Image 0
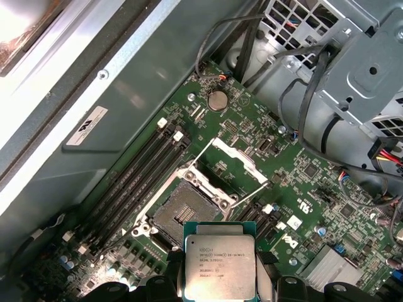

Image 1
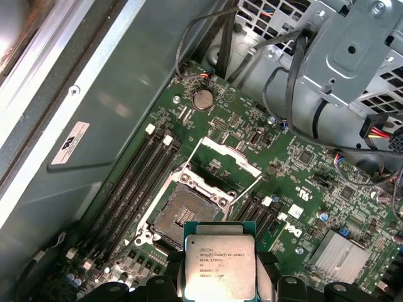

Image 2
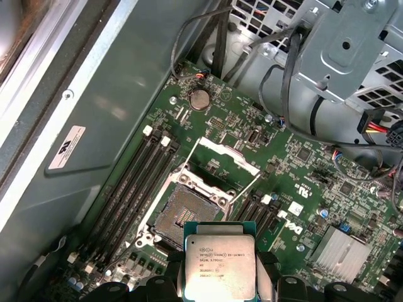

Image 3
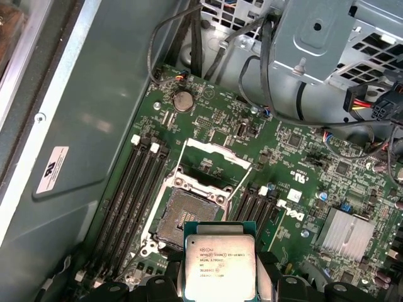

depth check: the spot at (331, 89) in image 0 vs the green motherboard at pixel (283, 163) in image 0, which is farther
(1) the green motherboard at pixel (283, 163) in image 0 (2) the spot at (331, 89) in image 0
1
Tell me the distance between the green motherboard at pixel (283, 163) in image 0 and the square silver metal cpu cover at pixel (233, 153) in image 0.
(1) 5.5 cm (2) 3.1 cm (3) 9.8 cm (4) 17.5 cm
1
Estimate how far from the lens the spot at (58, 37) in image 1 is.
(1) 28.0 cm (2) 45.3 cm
1
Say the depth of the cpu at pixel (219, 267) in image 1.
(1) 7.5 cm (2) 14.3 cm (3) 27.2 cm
2
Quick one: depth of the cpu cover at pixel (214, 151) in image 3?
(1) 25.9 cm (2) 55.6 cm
1
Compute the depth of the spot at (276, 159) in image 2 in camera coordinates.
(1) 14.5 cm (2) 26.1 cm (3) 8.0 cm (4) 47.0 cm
2
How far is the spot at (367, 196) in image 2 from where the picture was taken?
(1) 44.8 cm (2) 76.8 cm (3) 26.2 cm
3
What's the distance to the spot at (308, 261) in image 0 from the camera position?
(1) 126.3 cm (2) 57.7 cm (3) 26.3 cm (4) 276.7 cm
3
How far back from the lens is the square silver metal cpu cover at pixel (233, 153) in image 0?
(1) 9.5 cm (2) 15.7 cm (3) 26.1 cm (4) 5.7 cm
3
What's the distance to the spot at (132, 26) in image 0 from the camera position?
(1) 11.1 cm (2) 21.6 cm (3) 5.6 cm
1
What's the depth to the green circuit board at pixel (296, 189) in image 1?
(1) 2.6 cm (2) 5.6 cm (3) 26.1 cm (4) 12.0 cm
3
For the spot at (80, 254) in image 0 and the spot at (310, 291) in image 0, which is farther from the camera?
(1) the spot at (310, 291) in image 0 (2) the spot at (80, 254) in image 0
2
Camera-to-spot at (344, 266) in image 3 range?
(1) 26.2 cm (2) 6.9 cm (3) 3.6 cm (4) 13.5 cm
1
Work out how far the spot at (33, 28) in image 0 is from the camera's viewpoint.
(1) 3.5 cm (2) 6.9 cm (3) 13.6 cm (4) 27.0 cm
4
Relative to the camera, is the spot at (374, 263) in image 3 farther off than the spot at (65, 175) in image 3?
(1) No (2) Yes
2
